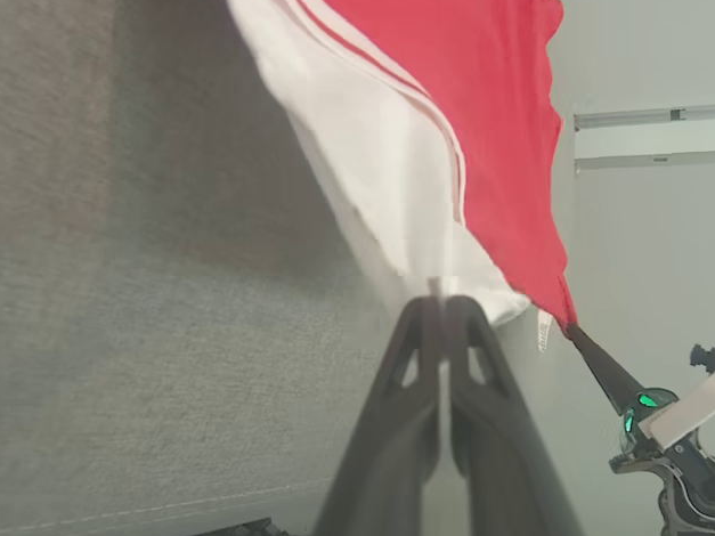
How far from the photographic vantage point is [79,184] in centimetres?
15.2

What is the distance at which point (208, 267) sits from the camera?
193 millimetres

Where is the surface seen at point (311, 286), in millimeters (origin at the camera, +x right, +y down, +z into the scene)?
(-18, 8, 239)

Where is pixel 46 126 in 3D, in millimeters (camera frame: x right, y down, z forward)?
(-73, -34, 143)

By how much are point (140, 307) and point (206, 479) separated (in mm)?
68

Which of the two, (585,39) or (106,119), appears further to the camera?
(585,39)

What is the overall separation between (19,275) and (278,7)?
90 mm

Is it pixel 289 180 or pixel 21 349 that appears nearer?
pixel 21 349

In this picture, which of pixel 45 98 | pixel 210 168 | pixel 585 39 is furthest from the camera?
pixel 585 39

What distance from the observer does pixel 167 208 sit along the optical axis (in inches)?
6.90

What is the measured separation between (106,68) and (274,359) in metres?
0.118

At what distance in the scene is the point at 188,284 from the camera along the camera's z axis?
18.7cm

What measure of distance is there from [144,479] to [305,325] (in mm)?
81

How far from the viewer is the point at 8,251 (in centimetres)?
14.1

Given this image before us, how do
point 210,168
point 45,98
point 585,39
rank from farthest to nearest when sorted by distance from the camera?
point 585,39, point 210,168, point 45,98

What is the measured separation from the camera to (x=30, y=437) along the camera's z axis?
15.1cm

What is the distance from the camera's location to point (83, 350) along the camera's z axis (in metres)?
0.160

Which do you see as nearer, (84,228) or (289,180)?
(84,228)

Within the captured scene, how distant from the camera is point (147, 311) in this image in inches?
6.93

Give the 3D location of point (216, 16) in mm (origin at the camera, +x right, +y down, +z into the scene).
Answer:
(-44, -78, 178)

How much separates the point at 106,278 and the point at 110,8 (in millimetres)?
71

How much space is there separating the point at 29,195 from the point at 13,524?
0.261 feet

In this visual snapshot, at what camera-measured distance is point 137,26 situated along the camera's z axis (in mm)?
158
